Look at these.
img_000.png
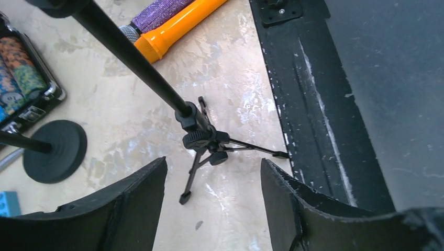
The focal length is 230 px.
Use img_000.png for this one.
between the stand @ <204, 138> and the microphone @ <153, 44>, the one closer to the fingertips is the stand.
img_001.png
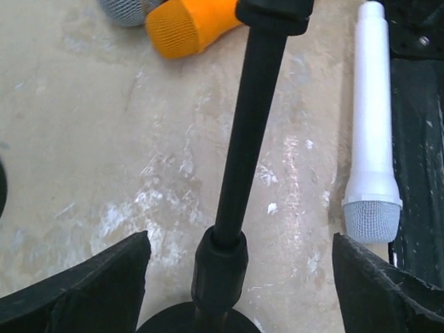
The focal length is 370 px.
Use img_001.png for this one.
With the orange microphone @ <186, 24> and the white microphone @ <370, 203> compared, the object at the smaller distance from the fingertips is the white microphone.
